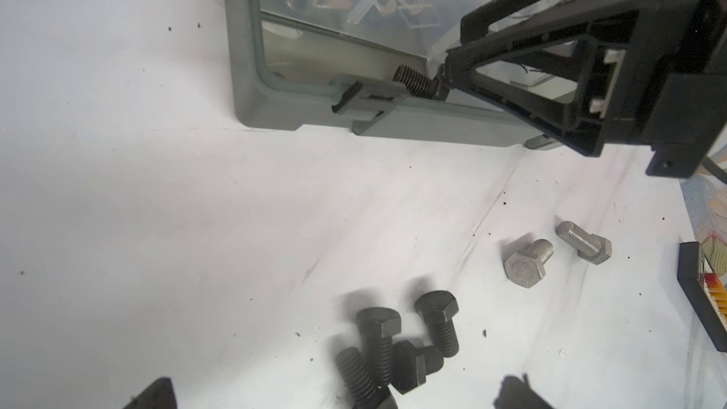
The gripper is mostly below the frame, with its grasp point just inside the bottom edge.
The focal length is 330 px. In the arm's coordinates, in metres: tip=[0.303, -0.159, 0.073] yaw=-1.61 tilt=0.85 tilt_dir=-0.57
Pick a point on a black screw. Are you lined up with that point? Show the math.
Black screw: pixel (436, 305)
Where the gripper would land if lowered vertically: (262, 361)
Gap right in the picture ≈ 0.096 m
Gap up in the picture ≈ 0.022 m
Picture right, in the arm's axes = (cos(yaw), sin(yaw)) = (cos(-1.61), sin(-1.61)) = (-0.039, -0.999)
Picture up, in the arm's axes = (-sin(yaw), cos(yaw)) = (0.999, -0.039)
Move = gap right × picture right + gap up × picture up = 0.096 × (-0.039, -0.999) + 0.022 × (0.999, -0.039) = (0.018, -0.097) m
New position = tip + move = (0.303, -0.159) + (0.018, -0.097) = (0.321, -0.256) m
Length of the move = √(0.018² + (-0.097)²) = 0.099 m
Lined up (within 0.02 m)? 0.099 ≥ 0.02, so no
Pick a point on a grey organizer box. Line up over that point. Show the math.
Grey organizer box: pixel (302, 50)
Where the gripper would land if lowered vertically: (262, 361)
Gap right in the picture ≈ 0.014 m
Gap up in the picture ≈ 0.155 m
Picture right, in the arm's axes = (cos(yaw), sin(yaw)) = (cos(-1.61), sin(-1.61)) = (-0.039, -0.999)
Picture up, in the arm's axes = (-sin(yaw), cos(yaw)) = (0.999, -0.039)
Move = gap right × picture right + gap up × picture up = 0.014 × (-0.039, -0.999) + 0.155 × (0.999, -0.039) = (0.154, -0.020) m
New position = tip + move = (0.303, -0.159) + (0.154, -0.020) = (0.457, -0.179) m
Length of the move = √(0.154² + (-0.020)²) = 0.155 m
Already lined up (within 0.02 m)? 0.155 ≥ 0.02, so no
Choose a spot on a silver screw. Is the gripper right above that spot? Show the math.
Silver screw: pixel (592, 246)
Where the gripper would land if lowered vertically: (262, 361)
Gap right in the picture ≈ 0.299 m
Gap up in the picture ≈ 0.066 m
Picture right, in the arm's axes = (cos(yaw), sin(yaw)) = (cos(-1.61), sin(-1.61)) = (-0.039, -0.999)
Picture up, in the arm's axes = (-sin(yaw), cos(yaw)) = (0.999, -0.039)
Move = gap right × picture right + gap up × picture up = 0.299 × (-0.039, -0.999) + 0.066 × (0.999, -0.039) = (0.054, -0.301) m
New position = tip + move = (0.303, -0.159) + (0.054, -0.301) = (0.357, -0.460) m
Length of the move = √(0.054² + (-0.301)²) = 0.306 m
Lined up (within 0.02 m)? 0.306 ≥ 0.02, so no
